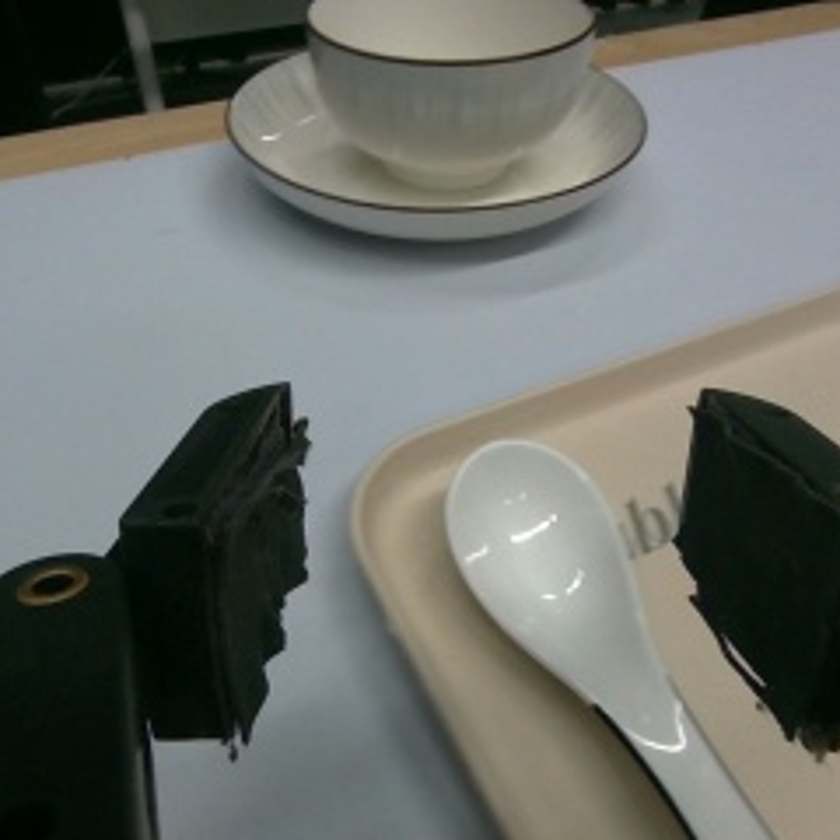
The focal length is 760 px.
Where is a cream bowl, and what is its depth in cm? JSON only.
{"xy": [453, 78], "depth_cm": 26.2}
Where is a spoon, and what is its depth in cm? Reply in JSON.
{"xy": [530, 519], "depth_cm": 20.9}
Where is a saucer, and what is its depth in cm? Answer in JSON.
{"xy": [313, 166], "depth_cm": 34.0}
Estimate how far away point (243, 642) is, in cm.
8.0
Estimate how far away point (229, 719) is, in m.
0.078
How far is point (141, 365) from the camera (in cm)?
25.9
